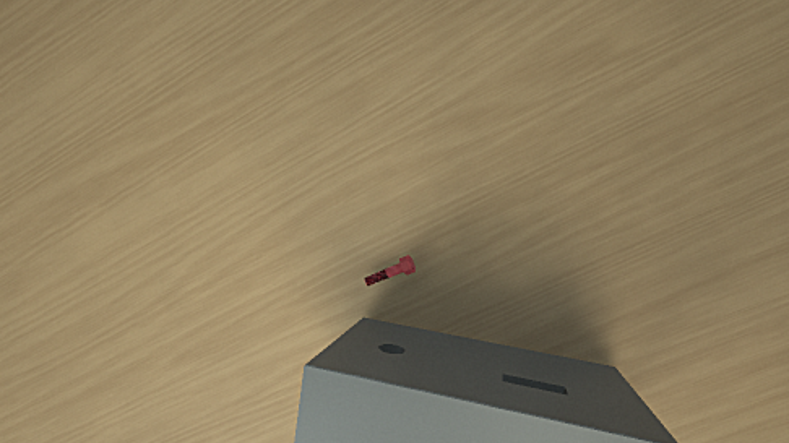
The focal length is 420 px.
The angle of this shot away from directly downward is 13 deg.
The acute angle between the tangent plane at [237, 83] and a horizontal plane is 0 deg.
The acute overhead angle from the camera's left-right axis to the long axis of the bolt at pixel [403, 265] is 23 deg.
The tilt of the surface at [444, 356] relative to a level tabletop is 90 deg.
